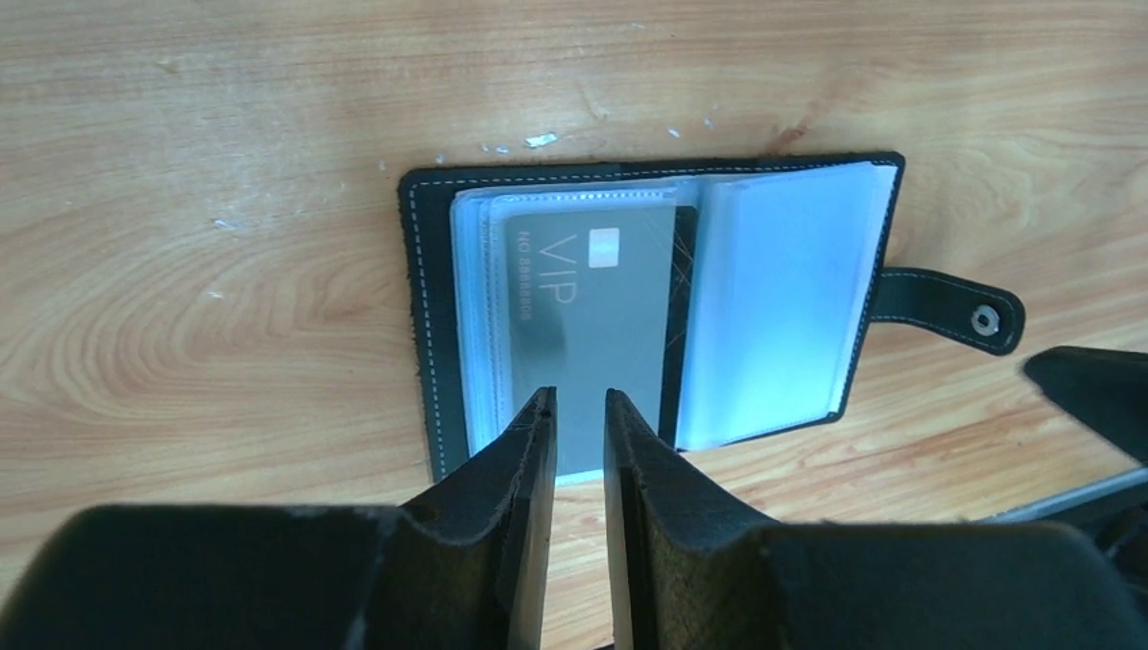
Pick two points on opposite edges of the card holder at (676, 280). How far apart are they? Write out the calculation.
Real size ~ 18.3 cm
Opposite edges: (416, 327), (1022, 306)
Apparent size = sqrt((1022 - 416)**2 + (327 - 306)**2) = 606 px
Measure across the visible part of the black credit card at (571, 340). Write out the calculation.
Real size ~ 5.3 cm
Opposite edges: (510, 342), (683, 339)
Apparent size = sqrt((683 - 510)**2 + (342 - 339)**2) = 173 px
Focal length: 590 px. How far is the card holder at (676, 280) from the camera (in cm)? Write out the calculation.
Distance from the camera = focal length * real size / apparent size = 590 * 18.3 / 606 = 17.8 cm
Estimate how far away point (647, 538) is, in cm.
6.2
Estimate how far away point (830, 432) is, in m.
0.239
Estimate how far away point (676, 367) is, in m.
0.183
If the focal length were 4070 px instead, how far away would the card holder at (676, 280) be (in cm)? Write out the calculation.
Distance from the camera = focal length * real size / apparent size = 4070 * 18.3 / 606 = 122.9 cm
